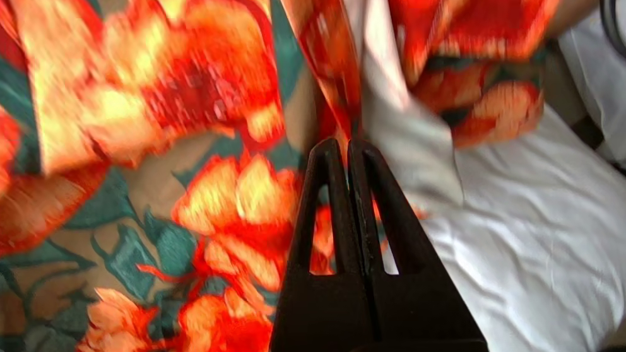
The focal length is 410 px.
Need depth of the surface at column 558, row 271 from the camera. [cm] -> 42.9
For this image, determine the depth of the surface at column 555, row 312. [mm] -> 409
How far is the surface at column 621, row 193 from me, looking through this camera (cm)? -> 50.7
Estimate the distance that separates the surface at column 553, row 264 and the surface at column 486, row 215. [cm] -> 8.4
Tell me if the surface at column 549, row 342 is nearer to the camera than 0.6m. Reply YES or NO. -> YES
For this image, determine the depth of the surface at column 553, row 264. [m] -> 0.432
